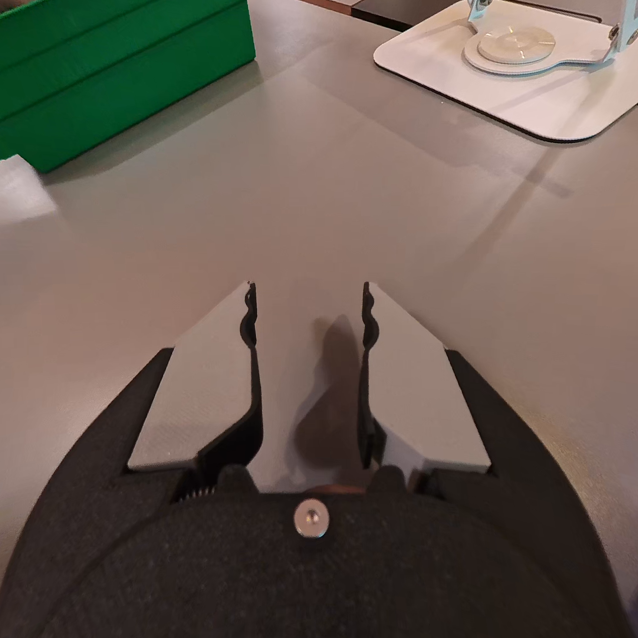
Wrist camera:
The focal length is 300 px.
**Question:** How much distance lies between pixel (131,376) and pixel (522,369), point to point in meters?
**Answer:** 0.221 m

**Question:** If I'm looking through this camera, how far away is pixel (92,606) in meters?
**Answer:** 0.041 m

**Question:** How far does the camera sit from pixel (522,369) in meters?
**Answer:** 0.158 m

